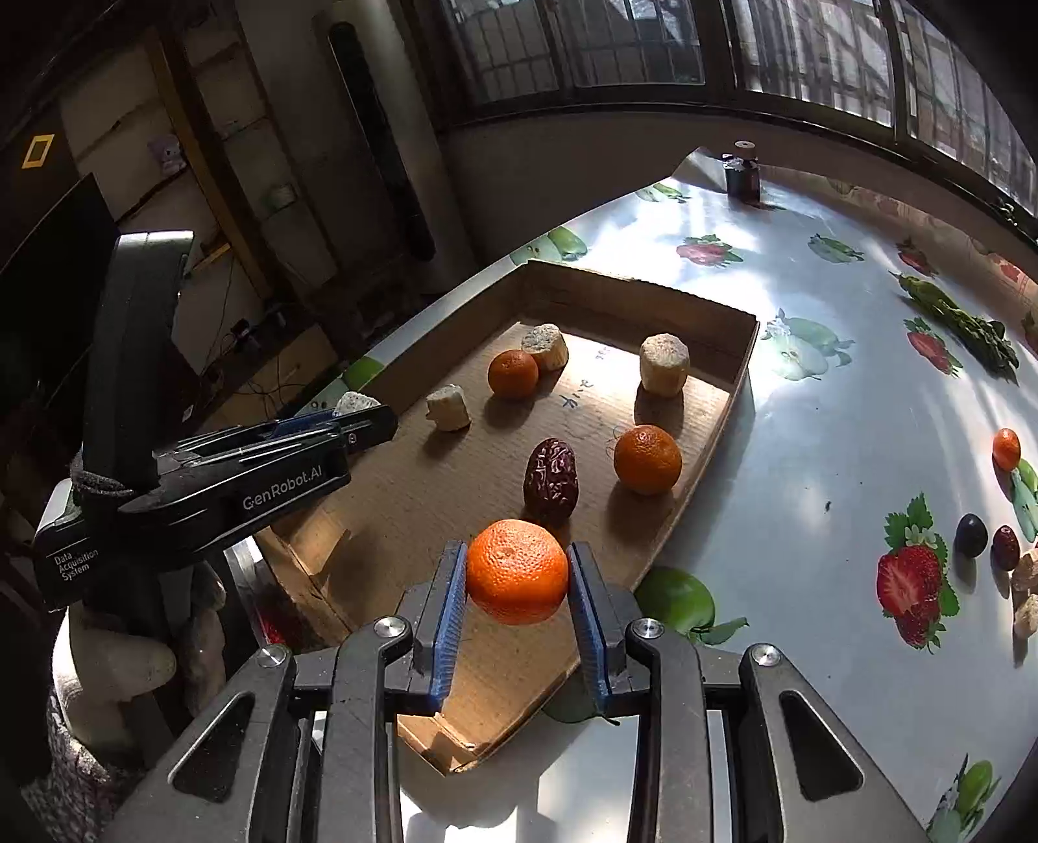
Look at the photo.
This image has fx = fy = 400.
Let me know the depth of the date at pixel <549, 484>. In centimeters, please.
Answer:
Close to 19 cm.
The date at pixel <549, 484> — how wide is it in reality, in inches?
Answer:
That'd be about 1 in.
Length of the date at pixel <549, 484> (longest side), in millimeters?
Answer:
around 44 mm
